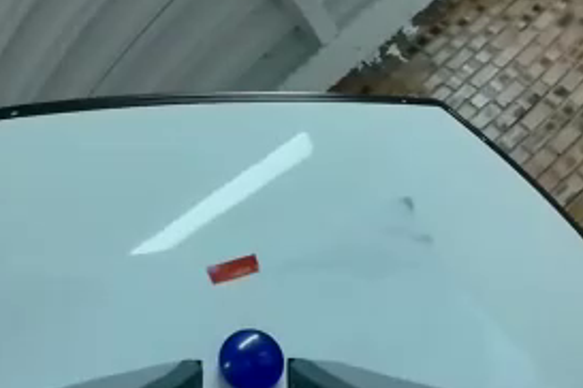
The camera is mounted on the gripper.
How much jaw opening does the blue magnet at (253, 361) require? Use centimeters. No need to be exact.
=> 3 cm
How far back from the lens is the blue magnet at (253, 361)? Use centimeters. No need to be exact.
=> 13 cm
